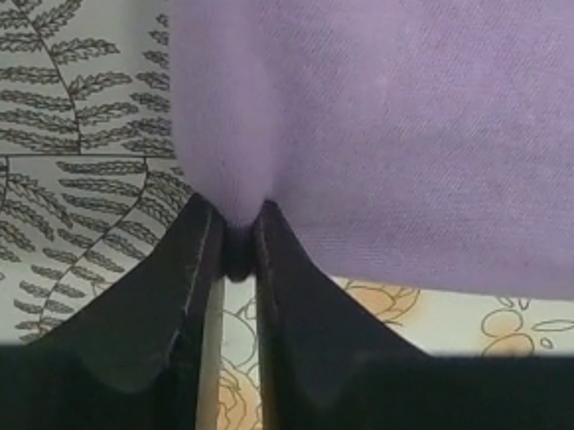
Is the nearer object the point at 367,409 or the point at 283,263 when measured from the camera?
the point at 367,409

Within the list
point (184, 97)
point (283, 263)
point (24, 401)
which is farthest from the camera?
point (184, 97)

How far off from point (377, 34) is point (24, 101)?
0.06m

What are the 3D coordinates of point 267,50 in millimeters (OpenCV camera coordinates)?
(-3, -28, 129)

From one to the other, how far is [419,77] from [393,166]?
1.8 centimetres

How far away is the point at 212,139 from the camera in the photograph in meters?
0.14

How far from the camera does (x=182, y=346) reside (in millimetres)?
88

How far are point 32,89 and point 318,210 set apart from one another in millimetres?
57

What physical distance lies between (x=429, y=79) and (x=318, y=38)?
0.069ft

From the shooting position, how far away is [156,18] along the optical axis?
12.6 cm

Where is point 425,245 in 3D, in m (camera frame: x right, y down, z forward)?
(0.027, 0.006, 0.155)

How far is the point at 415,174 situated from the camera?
0.475 feet

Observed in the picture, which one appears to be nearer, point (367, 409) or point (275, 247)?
point (367, 409)

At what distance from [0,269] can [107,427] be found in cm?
11.6

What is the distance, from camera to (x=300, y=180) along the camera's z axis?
14.5 cm

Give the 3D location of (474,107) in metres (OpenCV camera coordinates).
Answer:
(0.033, -0.019, 0.137)

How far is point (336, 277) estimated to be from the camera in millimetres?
163

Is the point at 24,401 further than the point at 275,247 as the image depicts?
No

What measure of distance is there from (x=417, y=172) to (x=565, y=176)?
0.03m

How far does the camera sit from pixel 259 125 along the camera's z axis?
138 mm

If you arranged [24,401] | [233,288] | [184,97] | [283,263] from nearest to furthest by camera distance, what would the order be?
[24,401] < [283,263] < [184,97] < [233,288]

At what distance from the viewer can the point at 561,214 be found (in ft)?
0.49

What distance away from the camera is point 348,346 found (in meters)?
0.08
